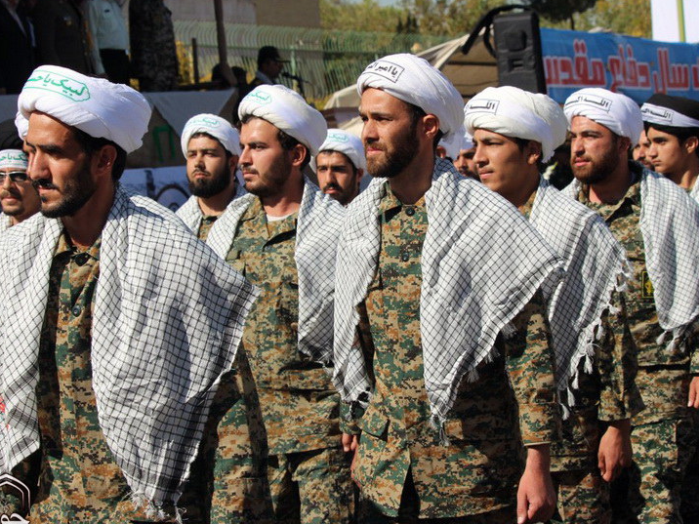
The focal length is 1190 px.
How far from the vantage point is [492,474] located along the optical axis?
162 inches

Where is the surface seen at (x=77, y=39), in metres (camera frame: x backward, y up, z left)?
(-12.25, 2.29, 2.79)

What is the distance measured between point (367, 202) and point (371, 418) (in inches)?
31.4

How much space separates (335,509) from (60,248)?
2.21m

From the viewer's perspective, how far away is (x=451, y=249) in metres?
4.11

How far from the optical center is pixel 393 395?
4.22 m

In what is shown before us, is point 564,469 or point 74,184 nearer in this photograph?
point 74,184

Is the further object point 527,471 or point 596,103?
point 596,103

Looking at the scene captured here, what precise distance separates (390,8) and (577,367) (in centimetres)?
5723

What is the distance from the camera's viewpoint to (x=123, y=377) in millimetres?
3408

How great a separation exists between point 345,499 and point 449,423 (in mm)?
1447

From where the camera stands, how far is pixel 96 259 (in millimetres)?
3614

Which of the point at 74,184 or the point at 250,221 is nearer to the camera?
the point at 74,184

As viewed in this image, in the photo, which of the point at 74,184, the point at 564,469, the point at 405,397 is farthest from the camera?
the point at 564,469

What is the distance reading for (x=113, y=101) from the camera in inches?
144

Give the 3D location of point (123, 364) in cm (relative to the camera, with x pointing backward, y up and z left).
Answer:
(-341, -29, 64)

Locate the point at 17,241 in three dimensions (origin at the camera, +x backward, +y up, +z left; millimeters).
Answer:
(-3751, 64, 1044)

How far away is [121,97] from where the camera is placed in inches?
146

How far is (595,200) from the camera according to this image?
242 inches

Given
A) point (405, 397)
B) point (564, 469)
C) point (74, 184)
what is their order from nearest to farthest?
point (74, 184) → point (405, 397) → point (564, 469)

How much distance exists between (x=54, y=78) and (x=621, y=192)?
3.41m

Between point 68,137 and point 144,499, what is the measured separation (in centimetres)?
110

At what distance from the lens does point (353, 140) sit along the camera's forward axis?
28.2 feet
